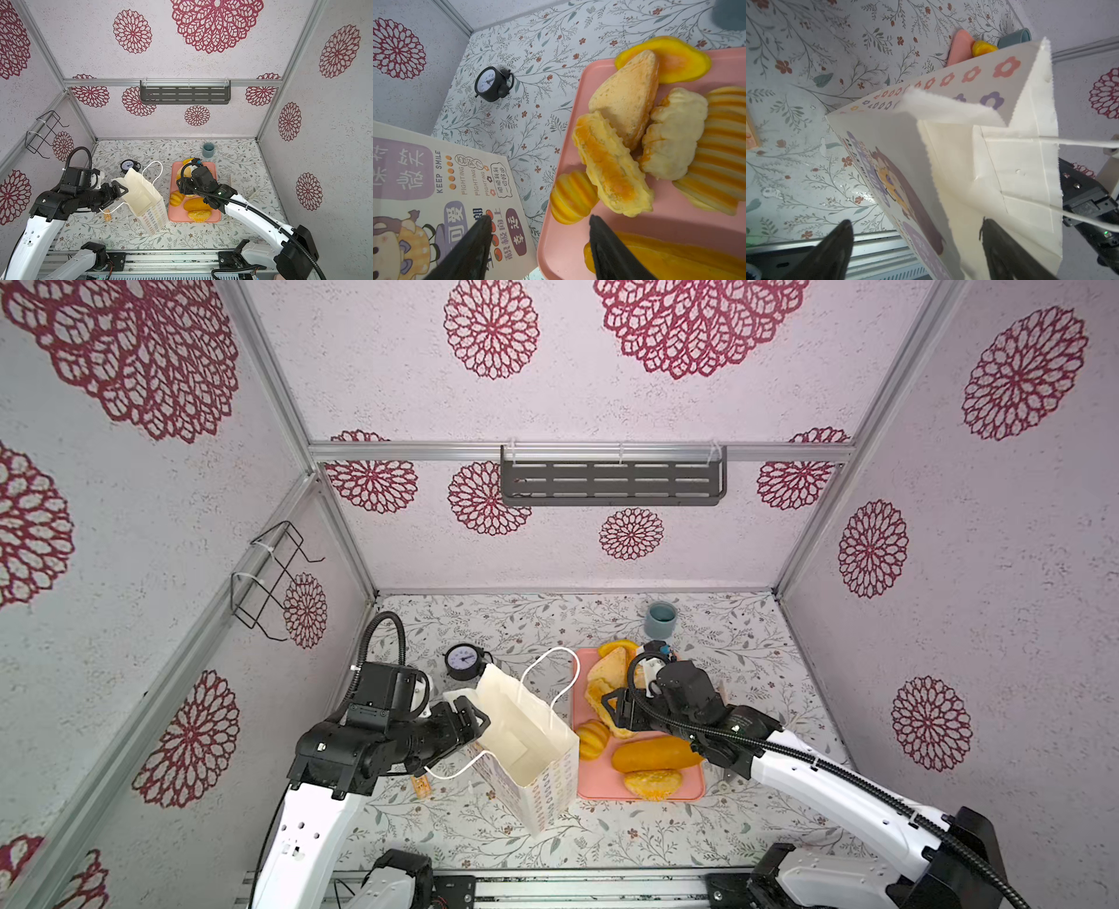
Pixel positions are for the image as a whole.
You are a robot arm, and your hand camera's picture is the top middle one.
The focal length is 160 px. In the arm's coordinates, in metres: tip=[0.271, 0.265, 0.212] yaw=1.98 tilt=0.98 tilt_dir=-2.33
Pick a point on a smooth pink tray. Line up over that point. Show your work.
Smooth pink tray: at (670, 224)
Spot straight below the gripper: (600, 213)
Error right in the picture ≈ 0.087 m
Error up in the picture ≈ -0.011 m
Picture right, in the arm's axes = (cos(yaw), sin(yaw)) = (cos(1.98), sin(1.98)) = (-0.398, 0.917)
Picture up, in the arm's axes = (-sin(yaw), cos(yaw)) = (-0.917, -0.398)
Move = error right × picture right + error up × picture up = 0.087 × (-0.398, 0.917) + (-0.011) × (-0.917, -0.398) = (-0.025, 0.084) m
Target = tip + move = (0.271, 0.265) + (-0.025, 0.084) = (0.246, 0.349) m
Length of the move = √((-0.025)² + 0.084²) = 0.088 m
Lined up to begin with (within 0.02 m)? 0.088 ≥ 0.02, so no
